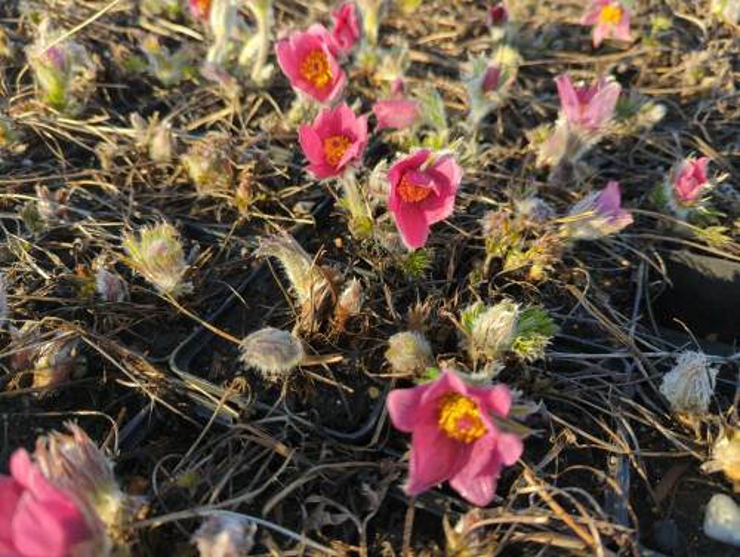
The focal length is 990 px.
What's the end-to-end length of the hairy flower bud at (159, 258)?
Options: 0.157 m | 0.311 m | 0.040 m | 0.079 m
0.040 m
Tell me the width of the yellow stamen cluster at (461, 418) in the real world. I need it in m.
0.024 m.
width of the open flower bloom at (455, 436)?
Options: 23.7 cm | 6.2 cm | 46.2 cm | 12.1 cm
6.2 cm
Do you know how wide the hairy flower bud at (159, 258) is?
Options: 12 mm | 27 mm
27 mm
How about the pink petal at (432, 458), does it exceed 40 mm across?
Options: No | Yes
No
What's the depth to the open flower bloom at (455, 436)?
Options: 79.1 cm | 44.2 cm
44.2 cm
